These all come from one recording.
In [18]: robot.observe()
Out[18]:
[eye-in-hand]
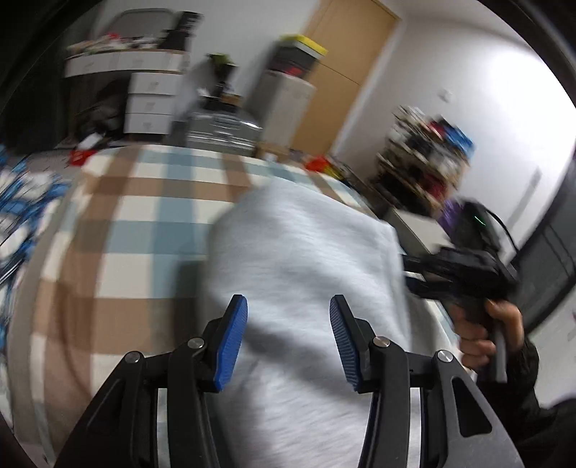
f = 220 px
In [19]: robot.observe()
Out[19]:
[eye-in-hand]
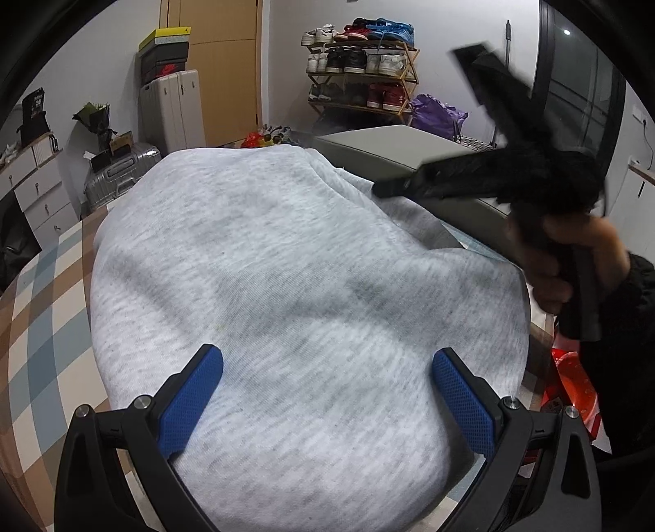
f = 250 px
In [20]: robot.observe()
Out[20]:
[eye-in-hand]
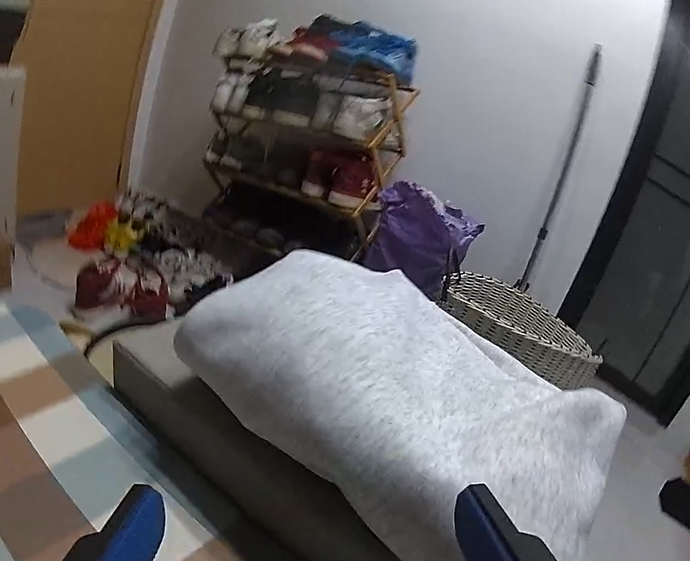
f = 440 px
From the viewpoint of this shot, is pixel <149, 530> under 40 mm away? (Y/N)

N

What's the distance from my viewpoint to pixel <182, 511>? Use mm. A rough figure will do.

217

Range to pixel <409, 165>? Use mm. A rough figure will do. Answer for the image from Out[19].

272

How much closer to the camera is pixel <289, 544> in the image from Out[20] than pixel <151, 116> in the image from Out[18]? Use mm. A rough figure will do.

886

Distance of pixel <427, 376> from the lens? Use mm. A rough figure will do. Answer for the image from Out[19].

109

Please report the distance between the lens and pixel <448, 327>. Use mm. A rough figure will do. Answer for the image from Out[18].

320

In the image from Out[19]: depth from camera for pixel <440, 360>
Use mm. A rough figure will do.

105

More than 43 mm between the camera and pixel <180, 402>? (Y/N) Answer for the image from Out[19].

Y

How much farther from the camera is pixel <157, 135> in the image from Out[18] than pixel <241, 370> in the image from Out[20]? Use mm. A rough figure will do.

1013

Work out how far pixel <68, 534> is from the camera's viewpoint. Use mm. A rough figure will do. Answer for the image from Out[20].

173

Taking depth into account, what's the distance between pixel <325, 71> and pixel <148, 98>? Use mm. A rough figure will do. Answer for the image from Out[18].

1544

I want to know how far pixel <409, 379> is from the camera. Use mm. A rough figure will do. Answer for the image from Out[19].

109

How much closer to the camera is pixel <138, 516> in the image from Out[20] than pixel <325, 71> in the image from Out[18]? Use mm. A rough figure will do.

1514

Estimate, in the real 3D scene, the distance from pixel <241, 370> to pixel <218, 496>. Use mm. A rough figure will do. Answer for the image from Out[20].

86

